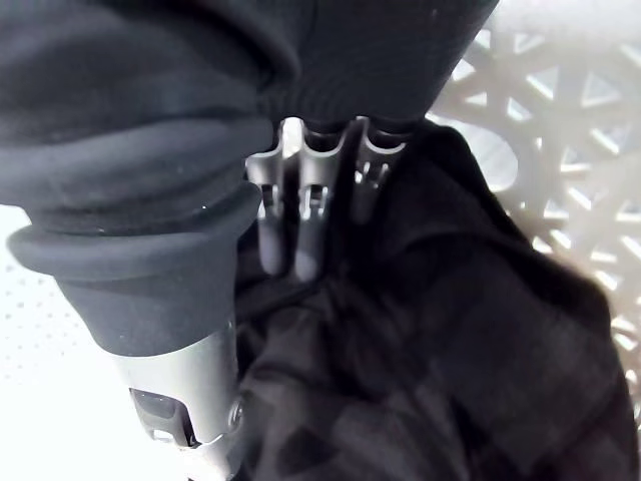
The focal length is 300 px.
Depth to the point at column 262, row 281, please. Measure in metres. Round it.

0.15 m.

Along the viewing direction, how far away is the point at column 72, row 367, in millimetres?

187 mm.

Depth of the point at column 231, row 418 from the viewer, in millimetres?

84 mm.

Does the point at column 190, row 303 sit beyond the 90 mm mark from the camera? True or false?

False.

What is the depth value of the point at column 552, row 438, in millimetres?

122 mm.

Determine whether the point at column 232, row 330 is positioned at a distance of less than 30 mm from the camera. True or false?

False.

